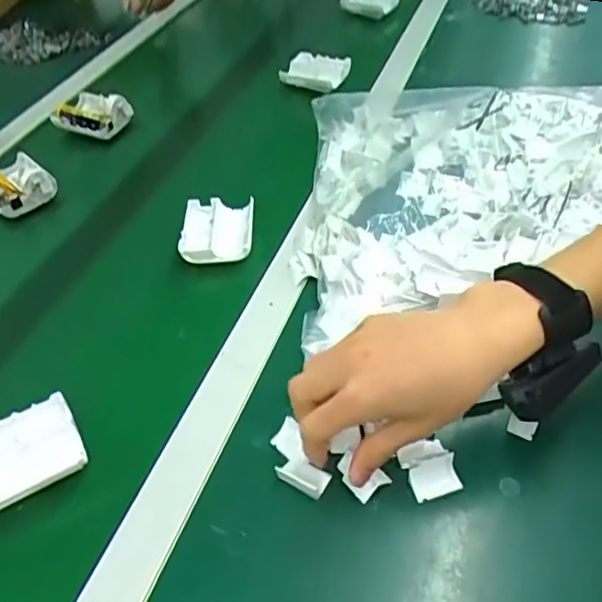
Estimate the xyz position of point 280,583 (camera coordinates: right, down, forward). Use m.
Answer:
(-0.013, 0.175, 0.373)

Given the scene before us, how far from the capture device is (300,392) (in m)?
0.404

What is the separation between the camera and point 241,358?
49.5 centimetres

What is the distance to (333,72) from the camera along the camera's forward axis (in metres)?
0.794

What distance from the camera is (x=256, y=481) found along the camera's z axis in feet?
1.359

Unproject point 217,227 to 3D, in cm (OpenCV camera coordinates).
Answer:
(-8.2, -7.2, 59.1)

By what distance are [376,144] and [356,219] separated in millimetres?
122

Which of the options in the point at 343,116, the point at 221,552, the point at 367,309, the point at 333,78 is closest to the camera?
the point at 221,552

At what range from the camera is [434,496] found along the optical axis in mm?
402

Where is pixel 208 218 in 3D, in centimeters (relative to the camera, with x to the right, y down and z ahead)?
(-9.3, -8.2, 60.4)

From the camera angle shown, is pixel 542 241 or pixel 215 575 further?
pixel 542 241

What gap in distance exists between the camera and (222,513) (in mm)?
400

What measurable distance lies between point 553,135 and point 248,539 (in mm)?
487

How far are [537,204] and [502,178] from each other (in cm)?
4.5

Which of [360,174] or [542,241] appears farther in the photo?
[360,174]

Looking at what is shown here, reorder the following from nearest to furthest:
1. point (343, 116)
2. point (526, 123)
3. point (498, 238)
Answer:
point (498, 238)
point (526, 123)
point (343, 116)

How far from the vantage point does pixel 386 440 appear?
1.249ft

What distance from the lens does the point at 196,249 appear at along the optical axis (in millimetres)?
565

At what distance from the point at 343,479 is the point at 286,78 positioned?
1.912 feet

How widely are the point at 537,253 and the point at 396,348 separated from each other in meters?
0.231

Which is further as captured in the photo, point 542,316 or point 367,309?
point 367,309

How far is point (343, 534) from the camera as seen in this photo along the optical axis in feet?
1.284

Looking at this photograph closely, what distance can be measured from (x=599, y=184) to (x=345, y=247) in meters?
0.240
